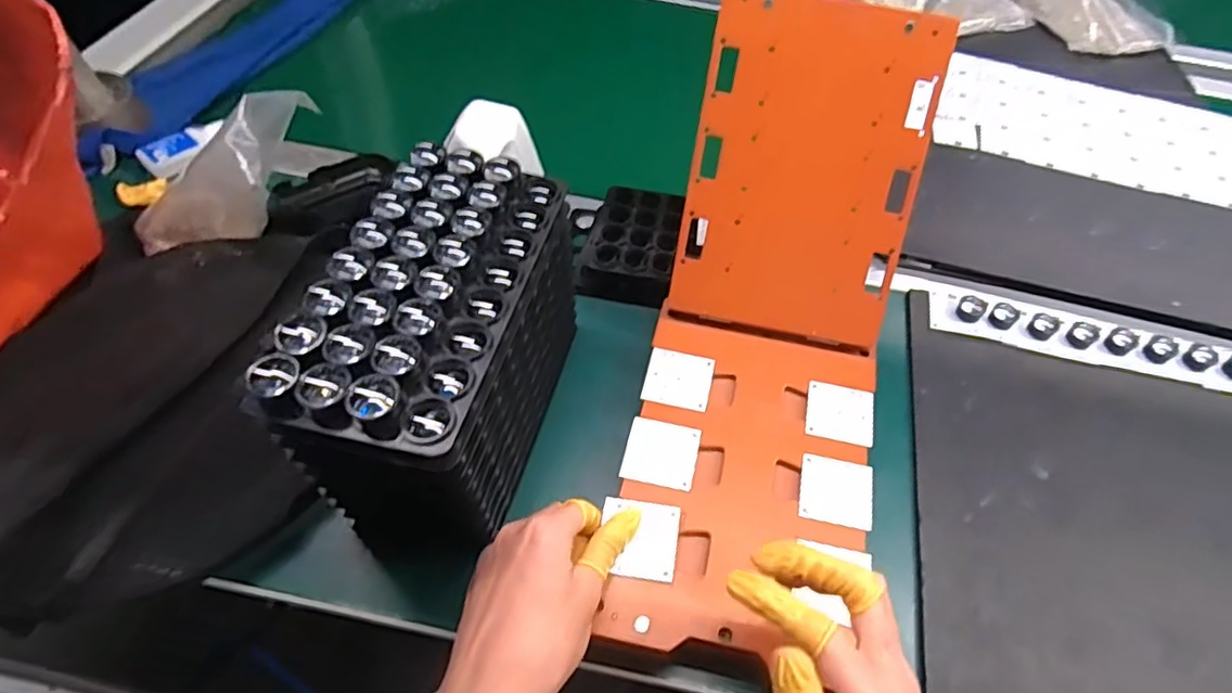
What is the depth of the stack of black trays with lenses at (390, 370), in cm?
39.9
